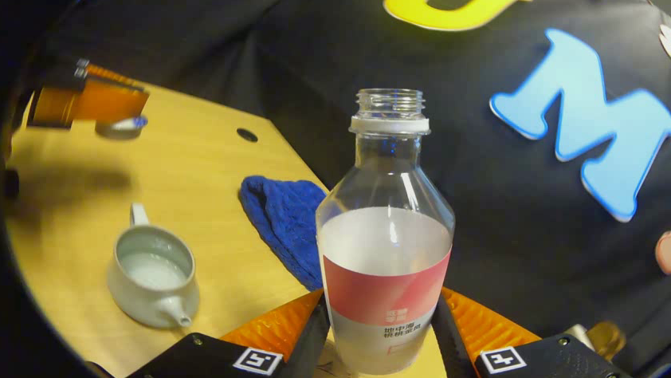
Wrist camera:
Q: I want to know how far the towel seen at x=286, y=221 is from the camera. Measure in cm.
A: 32.3
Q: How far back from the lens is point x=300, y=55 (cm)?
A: 56.6
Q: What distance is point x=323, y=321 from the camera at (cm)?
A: 11.9
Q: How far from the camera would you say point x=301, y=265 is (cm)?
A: 27.0
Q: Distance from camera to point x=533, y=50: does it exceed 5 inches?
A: Yes
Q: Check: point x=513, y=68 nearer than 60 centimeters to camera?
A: Yes
